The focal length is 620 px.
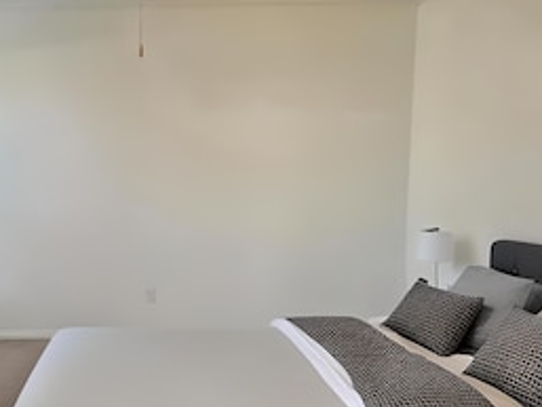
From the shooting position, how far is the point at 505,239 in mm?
3867

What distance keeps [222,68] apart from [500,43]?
184cm

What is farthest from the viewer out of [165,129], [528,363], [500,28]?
[165,129]

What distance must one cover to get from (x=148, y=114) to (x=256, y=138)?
842 millimetres

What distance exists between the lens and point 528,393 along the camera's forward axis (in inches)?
94.0

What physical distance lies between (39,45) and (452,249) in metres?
3.20

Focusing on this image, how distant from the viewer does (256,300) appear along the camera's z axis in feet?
16.3

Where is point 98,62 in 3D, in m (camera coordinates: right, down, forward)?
(-1.32, -1.08, 4.58)

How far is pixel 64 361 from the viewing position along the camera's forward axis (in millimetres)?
2564

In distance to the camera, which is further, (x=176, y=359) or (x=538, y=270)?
(x=538, y=270)

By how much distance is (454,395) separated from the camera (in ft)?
7.32

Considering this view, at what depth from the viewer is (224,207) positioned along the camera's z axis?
4860mm

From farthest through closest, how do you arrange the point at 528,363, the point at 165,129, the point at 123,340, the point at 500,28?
1. the point at 165,129
2. the point at 500,28
3. the point at 123,340
4. the point at 528,363

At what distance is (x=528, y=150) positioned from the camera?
3.67 m

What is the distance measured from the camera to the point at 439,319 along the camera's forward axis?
10.2ft

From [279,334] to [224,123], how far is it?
6.83ft

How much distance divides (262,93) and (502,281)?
7.46ft

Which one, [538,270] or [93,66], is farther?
[93,66]

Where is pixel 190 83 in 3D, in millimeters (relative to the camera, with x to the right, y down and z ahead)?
(-638, -915, 4744)

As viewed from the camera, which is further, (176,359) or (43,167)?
(43,167)

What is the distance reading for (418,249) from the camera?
4.24m

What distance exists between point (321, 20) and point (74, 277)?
271 centimetres

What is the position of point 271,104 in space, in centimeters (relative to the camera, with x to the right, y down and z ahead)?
(-5, -75, 487)
